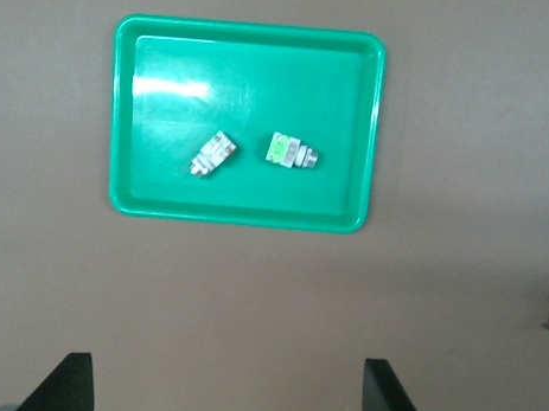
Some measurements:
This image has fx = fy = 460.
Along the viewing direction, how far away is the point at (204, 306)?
25.2 inches
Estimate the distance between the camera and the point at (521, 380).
26.4 inches
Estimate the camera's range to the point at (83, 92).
23.3 inches
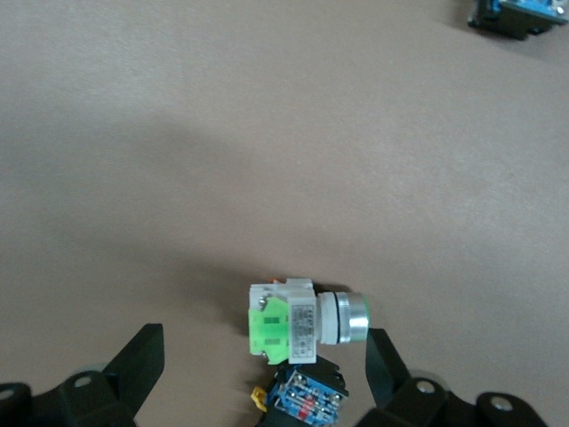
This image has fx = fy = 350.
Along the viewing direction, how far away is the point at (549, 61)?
7.1 inches
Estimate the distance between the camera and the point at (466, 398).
8.3 inches
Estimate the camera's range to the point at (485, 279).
7.8 inches
